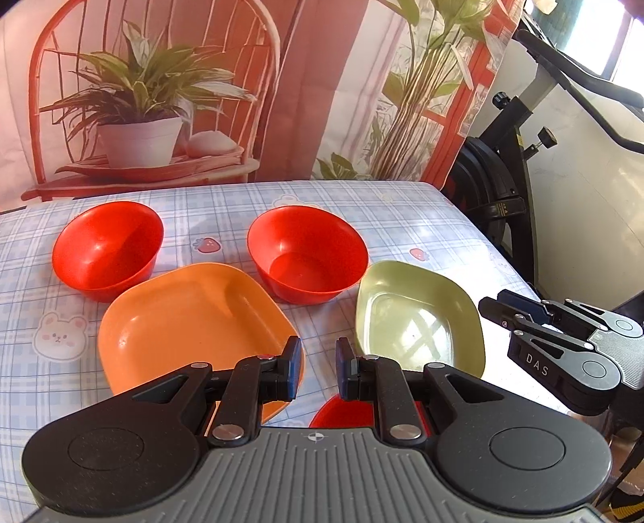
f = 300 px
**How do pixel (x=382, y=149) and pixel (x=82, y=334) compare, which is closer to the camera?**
pixel (x=82, y=334)

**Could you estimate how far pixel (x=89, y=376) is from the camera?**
about 19.0 cm

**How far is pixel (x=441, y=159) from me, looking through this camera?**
about 66.7 cm

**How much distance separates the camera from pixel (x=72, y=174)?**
about 36.8 cm

